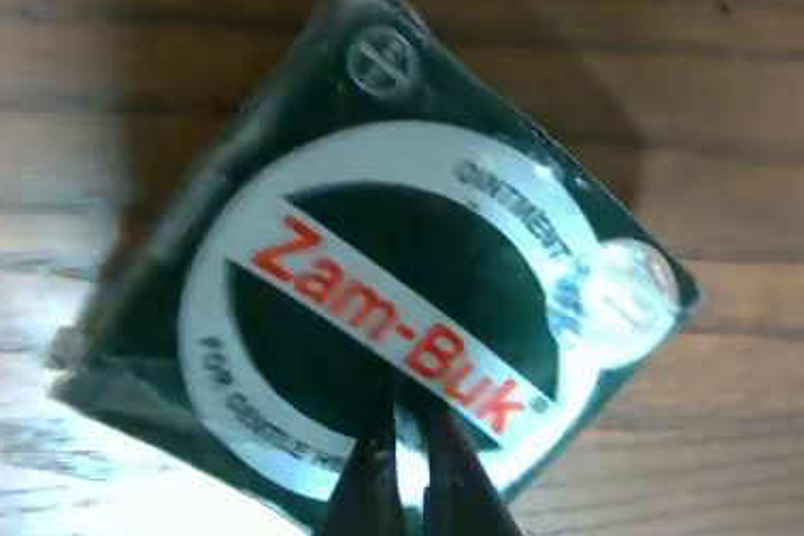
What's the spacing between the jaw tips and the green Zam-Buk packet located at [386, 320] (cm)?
The green Zam-Buk packet located at [386, 320] is 2.1 cm away.

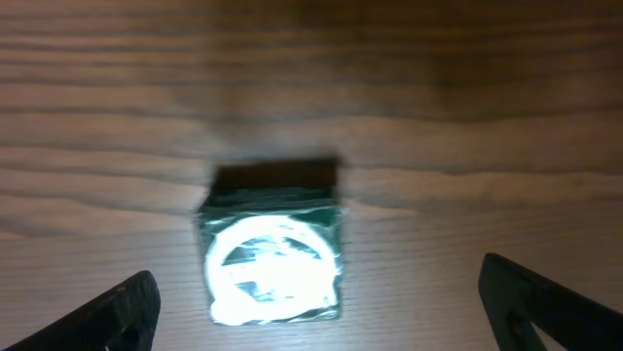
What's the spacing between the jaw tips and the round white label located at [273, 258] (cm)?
The round white label located at [273, 258] is 4.6 cm away.

